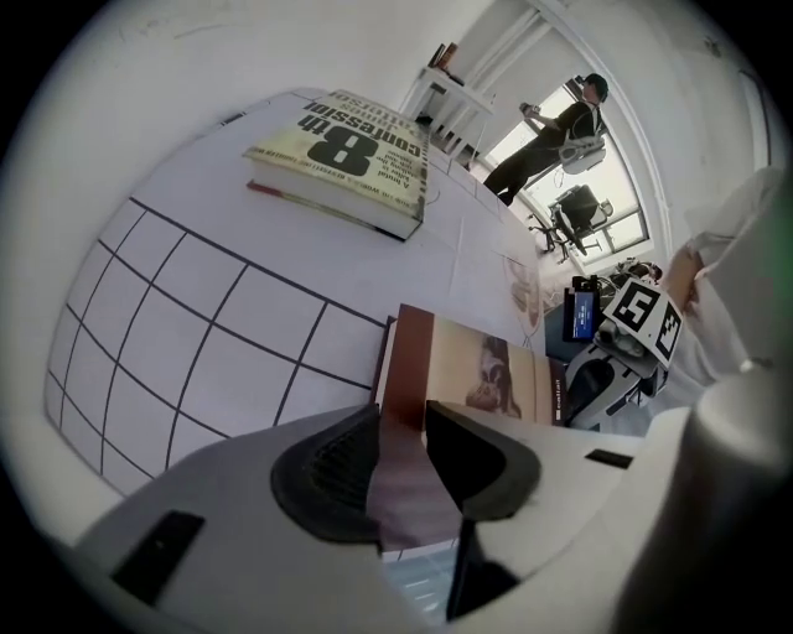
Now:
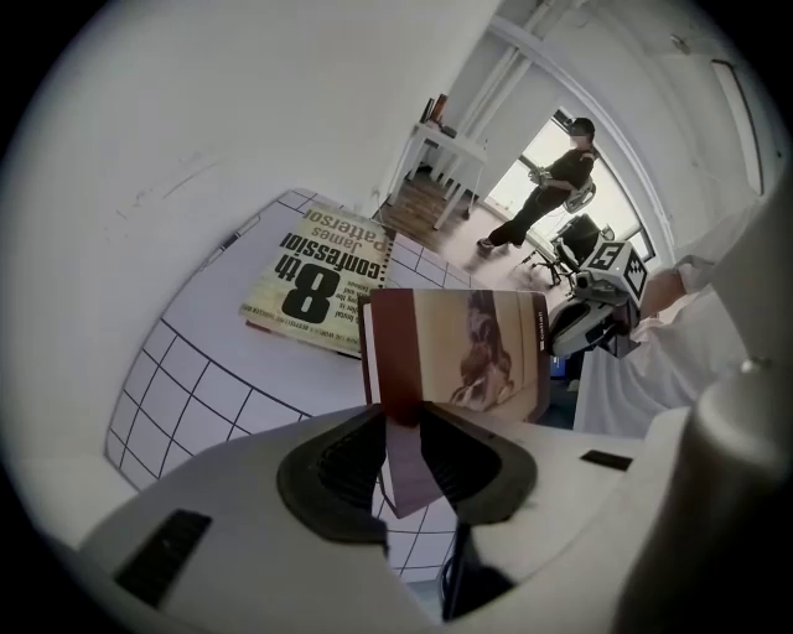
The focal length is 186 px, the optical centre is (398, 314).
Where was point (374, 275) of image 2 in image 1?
[416, 153]
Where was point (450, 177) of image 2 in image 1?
[451, 130]
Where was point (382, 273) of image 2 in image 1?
[423, 154]
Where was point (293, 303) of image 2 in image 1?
[322, 152]
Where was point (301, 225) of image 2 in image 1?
[327, 100]
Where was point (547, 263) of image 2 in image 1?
[543, 228]
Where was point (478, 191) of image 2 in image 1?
[480, 147]
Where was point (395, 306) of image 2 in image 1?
moved
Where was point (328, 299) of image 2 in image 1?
[368, 158]
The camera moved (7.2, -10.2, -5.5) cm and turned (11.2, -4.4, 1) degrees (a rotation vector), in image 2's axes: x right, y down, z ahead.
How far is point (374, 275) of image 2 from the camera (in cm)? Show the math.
Same point in image 1: (416, 153)
Lens distortion: too large to triangulate
Depth ≈ 28.3 cm
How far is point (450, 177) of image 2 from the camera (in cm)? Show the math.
Same point in image 1: (451, 130)
Lens distortion: too large to triangulate
Depth ≈ 222.1 cm
